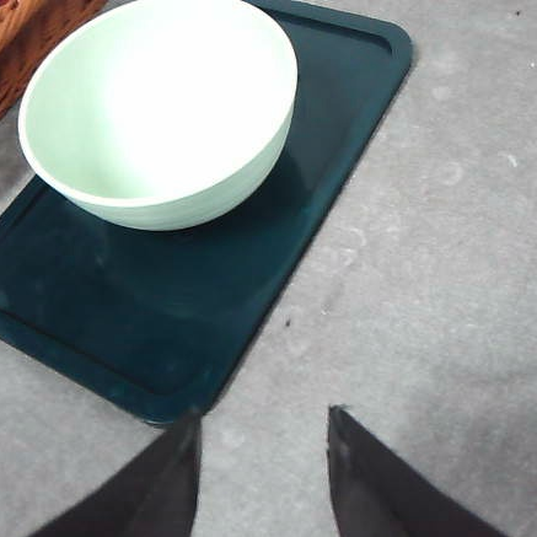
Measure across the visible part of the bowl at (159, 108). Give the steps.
Real size: about 13.0 cm
Edges: (19, 115), (291, 115)
Size in the image = 291 - 19 = 272 px
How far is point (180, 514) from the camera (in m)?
0.10
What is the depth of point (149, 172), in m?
0.31
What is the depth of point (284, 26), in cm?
35.1
